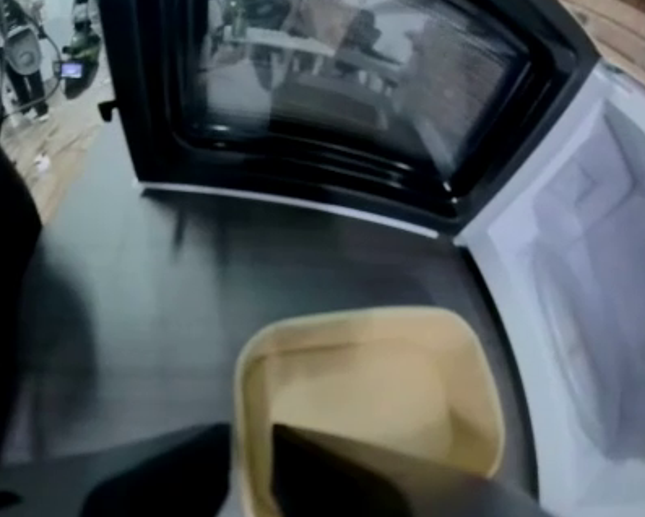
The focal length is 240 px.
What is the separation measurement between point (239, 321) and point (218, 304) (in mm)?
21

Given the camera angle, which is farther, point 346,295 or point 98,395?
point 346,295

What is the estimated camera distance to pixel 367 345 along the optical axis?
187 millimetres

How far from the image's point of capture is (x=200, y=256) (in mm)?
185

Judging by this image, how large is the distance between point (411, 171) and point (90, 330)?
12.34 inches

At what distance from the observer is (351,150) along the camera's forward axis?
0.227 m

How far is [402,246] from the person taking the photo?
0.269 m

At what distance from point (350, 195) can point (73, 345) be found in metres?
0.271

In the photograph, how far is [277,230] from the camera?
22.5cm

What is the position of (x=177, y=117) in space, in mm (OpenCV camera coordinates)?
(-110, -123, 172)

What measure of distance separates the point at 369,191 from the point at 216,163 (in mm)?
142

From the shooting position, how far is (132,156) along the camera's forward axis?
0.175 m

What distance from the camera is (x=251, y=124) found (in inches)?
7.80

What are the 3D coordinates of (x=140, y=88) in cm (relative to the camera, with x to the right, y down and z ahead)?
(-12.1, -13.5, 13.5)

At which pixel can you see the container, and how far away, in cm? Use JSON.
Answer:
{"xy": [374, 384], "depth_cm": 17.2}

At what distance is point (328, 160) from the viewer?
22.5 cm

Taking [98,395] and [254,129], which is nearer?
[98,395]

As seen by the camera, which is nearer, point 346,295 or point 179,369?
point 179,369
